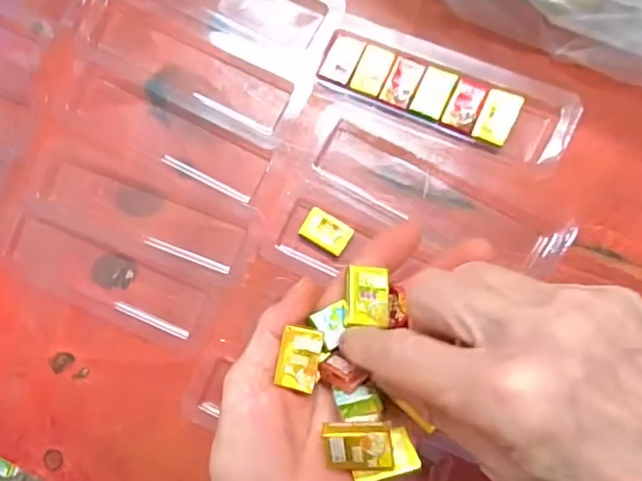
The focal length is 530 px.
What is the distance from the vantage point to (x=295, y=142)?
293mm

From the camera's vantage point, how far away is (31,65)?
0.987 ft

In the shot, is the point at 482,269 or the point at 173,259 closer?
the point at 482,269

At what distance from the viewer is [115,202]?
0.951 feet

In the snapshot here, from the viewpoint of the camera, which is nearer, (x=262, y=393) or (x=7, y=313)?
(x=262, y=393)

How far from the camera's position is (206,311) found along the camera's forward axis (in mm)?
284

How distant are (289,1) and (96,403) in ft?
0.829

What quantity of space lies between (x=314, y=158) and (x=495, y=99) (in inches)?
3.76

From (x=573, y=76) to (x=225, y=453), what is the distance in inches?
9.87

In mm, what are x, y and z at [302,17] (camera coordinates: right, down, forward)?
(-13, -122, 300)

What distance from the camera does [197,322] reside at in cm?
28.3

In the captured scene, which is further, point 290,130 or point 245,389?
point 290,130

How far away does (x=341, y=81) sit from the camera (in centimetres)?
29.7

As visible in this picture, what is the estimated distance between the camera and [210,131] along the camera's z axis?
29.8 centimetres

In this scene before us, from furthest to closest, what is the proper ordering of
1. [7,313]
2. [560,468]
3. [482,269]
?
[7,313] > [482,269] > [560,468]

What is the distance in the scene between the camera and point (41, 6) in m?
0.305

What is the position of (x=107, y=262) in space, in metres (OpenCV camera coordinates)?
(-0.125, 0.013, 0.289)

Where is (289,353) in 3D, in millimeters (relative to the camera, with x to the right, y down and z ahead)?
(-14, 46, 212)

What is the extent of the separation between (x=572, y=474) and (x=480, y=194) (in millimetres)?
169

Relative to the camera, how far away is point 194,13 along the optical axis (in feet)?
1.009

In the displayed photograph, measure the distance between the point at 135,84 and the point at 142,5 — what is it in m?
0.049

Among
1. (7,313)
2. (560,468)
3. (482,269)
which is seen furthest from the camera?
(7,313)

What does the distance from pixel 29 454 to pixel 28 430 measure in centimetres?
1.4
